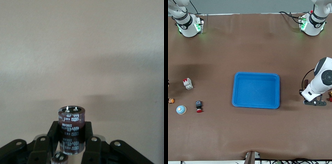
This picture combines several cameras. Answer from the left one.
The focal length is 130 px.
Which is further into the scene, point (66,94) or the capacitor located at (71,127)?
point (66,94)

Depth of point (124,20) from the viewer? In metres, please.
0.208 metres

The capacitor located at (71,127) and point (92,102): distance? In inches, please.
4.0 inches

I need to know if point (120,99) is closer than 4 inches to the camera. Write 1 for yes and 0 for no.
0

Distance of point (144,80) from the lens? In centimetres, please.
22.0 centimetres

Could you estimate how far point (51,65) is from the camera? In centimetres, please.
22.2 centimetres

